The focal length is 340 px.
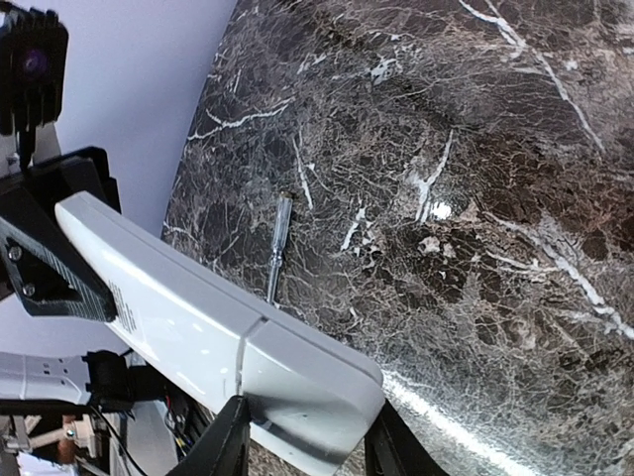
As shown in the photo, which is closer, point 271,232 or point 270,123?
point 271,232

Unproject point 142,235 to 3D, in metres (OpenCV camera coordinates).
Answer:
(-0.054, -0.001, 0.102)

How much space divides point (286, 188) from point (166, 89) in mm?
379

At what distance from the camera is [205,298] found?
87 mm

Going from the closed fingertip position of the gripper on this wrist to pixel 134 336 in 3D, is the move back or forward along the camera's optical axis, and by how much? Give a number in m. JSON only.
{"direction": "forward", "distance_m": 0.021}

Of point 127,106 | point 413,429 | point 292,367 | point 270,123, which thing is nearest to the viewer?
point 292,367

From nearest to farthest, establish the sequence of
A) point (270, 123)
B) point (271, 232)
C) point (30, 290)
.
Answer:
point (30, 290)
point (271, 232)
point (270, 123)

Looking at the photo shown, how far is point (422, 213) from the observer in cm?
23.1

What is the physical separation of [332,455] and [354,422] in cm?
2.1

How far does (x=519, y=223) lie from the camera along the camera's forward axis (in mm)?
179

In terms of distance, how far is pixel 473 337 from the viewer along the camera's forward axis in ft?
0.630

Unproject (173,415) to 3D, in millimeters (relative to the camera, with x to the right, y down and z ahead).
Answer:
(-216, 284, 470)

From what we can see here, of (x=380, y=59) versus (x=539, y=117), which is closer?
(x=539, y=117)

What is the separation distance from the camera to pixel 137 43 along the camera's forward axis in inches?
18.77

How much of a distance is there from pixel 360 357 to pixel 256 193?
0.318 metres

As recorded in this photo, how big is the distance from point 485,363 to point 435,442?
0.069 metres

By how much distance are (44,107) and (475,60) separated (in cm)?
26.9

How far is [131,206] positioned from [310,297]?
448 millimetres

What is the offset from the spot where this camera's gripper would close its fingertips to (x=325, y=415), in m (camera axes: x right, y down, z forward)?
(0.004, -0.008, -0.017)

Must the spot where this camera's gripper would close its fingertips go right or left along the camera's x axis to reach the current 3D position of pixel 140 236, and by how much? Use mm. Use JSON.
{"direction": "left", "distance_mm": 55}

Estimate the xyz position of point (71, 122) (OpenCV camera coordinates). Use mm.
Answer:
(-400, -198, 458)

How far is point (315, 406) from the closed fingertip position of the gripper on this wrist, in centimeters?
2.0

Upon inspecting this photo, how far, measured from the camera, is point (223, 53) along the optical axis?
516mm

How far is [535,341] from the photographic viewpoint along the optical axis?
16.3 cm

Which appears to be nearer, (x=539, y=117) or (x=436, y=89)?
(x=539, y=117)

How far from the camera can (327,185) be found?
0.301 m

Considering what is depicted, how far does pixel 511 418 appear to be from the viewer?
6.41 inches
